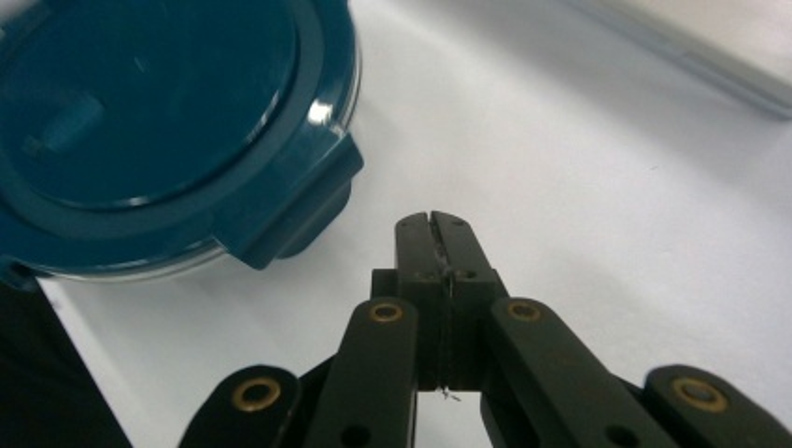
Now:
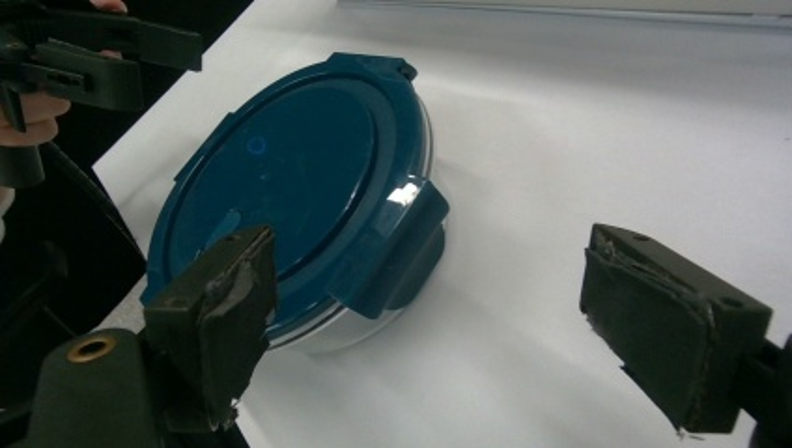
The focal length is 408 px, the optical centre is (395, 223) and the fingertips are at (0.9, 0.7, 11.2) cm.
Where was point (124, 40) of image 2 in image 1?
out of view
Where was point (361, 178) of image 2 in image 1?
[273, 103]
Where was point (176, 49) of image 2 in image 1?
out of view
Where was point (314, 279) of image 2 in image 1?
[198, 214]
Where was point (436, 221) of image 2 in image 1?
[345, 178]
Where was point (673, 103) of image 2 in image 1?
[584, 104]
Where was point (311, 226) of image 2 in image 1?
[201, 146]
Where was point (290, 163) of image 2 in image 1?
[182, 52]
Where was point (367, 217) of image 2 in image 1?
[272, 154]
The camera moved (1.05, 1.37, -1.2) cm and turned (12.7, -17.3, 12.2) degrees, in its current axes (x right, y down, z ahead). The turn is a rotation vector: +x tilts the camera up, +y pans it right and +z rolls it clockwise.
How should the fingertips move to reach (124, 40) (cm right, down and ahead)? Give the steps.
In image 1: out of view, so can't triangulate
Estimated depth ≈ 24.8 cm
Right of the camera ≈ -16.7 cm
Down from the camera ≈ -11.3 cm
From the fingertips = (right, down, depth) - fingertips = (-16.7, -11.3, 24.8) - (0.9, 0.7, 11.2) = (-17.6, -12.0, 13.6) cm
Between the fingers? no
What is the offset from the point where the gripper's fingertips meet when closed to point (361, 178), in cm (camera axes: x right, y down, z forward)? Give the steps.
In image 1: (273, 103)
Lens distortion: small
Corrected for the turn = (273, 103) rotated by (-12.7, 17.3, -12.2) degrees = (390, 213)
Parallax in y = 213 - 178 = 35 px
Pixels from centre = 213 - 223 = -10 px
Depth = (focal length * move down - pixels from centre * move ahead) / parallax = (408 * 1.37 - (-10) * (-1.2)) / 35 = (558.96 - 12) / 35 = 546.96 / 35 = 15.6 cm
Right of the camera = (x - centre x) * depth / focal length = (361 - 395) * 15.6 / 408 = -1.3 cm
Down from the camera = (y - centre y) * depth / focal length = (178 - 223) * 15.6 / 408 = -1.7 cm
From the fingertips = (right, down, depth) - fingertips = (-1.3, -1.7, 15.6) - (0.9, 0.7, 11.2) = (-2.2, -2.4, 4.4) cm
Between the fingers? no
